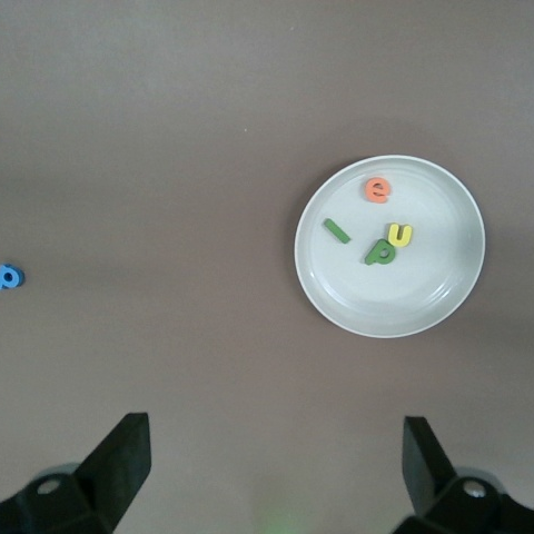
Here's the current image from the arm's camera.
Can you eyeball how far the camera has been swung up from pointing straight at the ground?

20°

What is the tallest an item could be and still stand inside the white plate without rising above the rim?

2 centimeters

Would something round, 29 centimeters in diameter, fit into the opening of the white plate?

no

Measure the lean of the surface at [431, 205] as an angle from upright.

81°

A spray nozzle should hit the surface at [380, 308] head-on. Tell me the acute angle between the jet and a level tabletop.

74°

